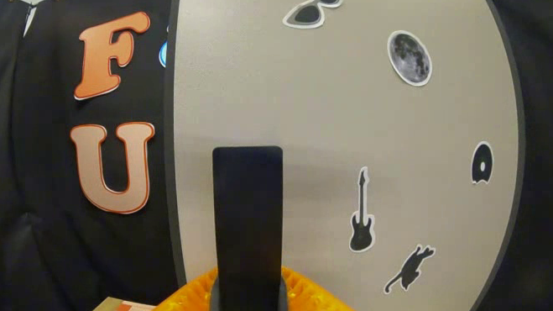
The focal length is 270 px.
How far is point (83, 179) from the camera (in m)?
0.752
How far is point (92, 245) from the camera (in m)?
0.775
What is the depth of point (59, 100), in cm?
74.4
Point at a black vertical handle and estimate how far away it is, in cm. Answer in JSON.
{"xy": [245, 283], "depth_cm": 12.1}
